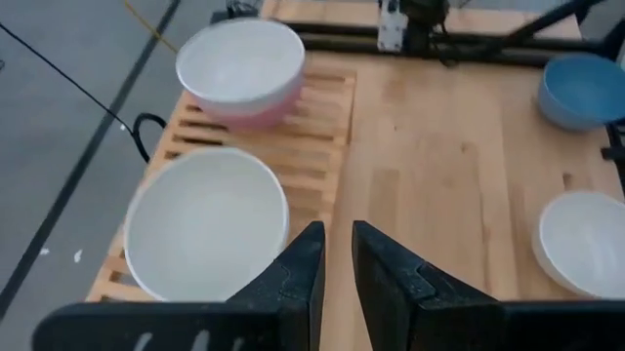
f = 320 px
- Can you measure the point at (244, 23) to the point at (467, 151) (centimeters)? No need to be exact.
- Looks like 44 cm.
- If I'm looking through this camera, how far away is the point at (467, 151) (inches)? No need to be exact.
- The camera is 23 in from the point at (467, 151).
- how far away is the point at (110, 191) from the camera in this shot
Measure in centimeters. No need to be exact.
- Somewhere near 156 cm.
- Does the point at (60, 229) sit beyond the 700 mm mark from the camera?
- yep
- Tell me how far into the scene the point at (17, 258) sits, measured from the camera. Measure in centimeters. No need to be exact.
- 143 cm or so.
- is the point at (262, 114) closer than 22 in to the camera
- yep
